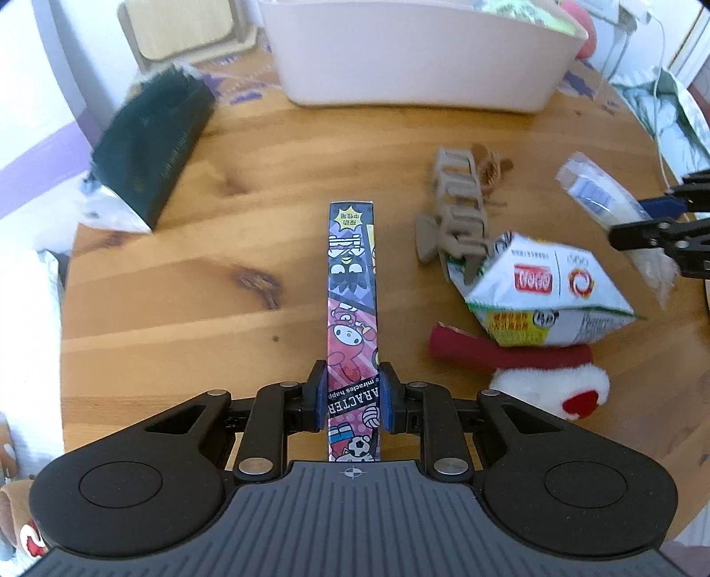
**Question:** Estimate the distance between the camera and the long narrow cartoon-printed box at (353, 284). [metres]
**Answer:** 0.151

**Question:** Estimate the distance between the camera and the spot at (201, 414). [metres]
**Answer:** 0.086

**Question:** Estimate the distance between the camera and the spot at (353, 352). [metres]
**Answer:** 0.140

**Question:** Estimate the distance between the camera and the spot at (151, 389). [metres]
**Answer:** 0.189

